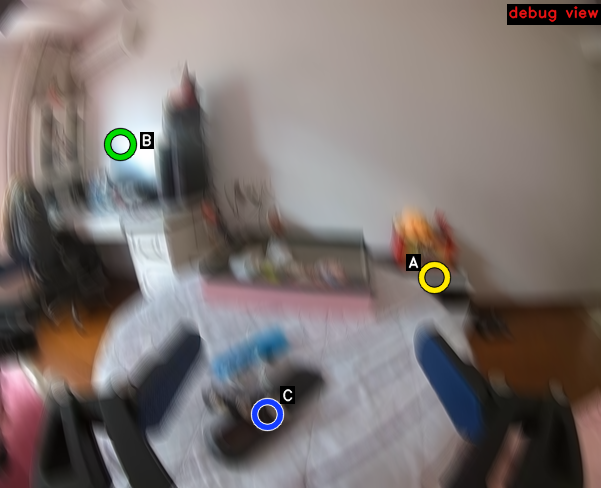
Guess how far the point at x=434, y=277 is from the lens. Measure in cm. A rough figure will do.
Somewhere near 116 cm.

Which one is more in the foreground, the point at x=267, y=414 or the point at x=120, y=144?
The point at x=267, y=414 is nearer.

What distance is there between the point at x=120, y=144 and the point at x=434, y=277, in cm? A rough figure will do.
The distance is about 216 cm.

